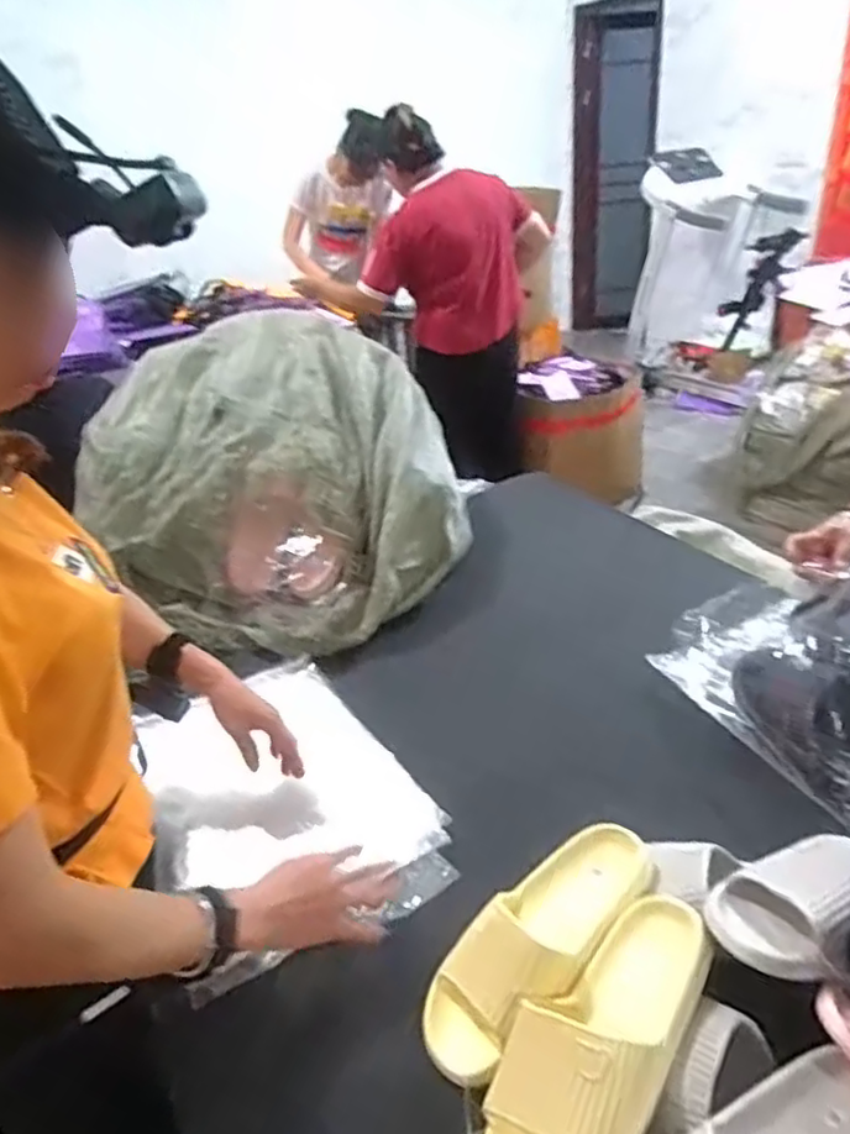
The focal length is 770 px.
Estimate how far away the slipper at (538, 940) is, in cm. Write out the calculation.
Opposite edges: (630, 830), (432, 1061)
True size across the view ≈ 26.6 cm
Size in the image = √((630 − 432)² + (1061 − 830)²) = 304 px
Distance = focal length × true size / size in the image = 770 × 26.6 / 304 = 67.4 cm
